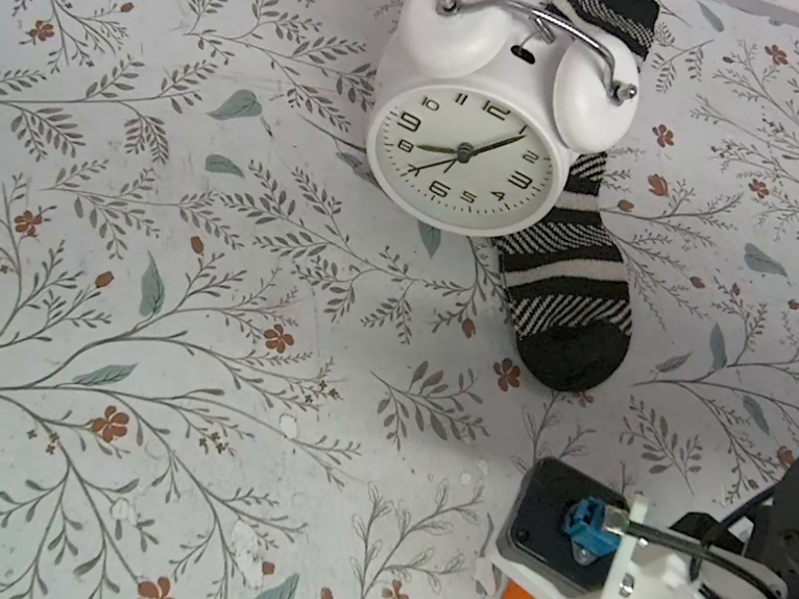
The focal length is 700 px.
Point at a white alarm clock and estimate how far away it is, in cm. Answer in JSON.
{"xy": [507, 87], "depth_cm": 30.6}
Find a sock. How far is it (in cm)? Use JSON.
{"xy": [563, 269], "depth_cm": 39.8}
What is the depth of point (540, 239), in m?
0.408
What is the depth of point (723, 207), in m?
0.455
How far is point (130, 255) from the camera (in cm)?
35.5
